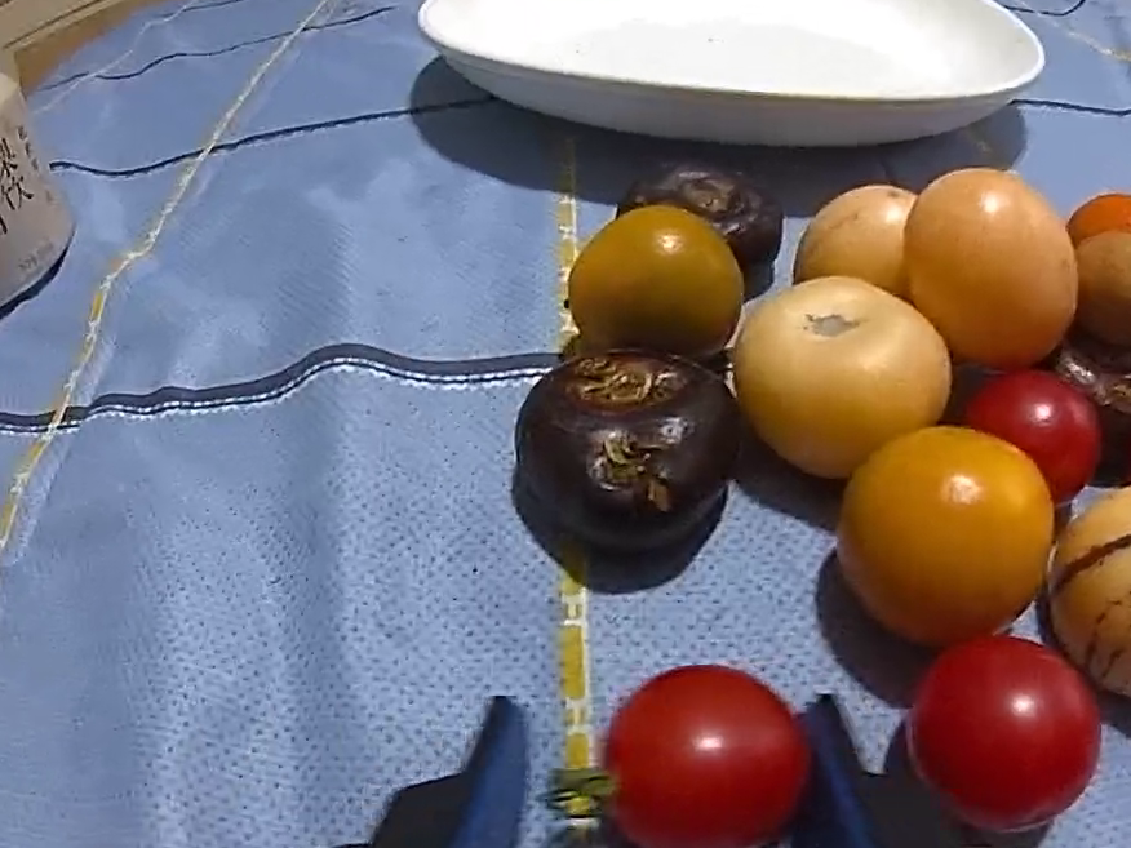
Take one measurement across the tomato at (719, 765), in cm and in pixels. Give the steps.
Real size ~ 2.9 cm
Edge pixels: (603, 765), (807, 765)
Apparent size = 807 - 603 = 204 px
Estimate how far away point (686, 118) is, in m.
0.211
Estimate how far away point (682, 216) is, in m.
0.163
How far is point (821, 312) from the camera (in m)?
0.146
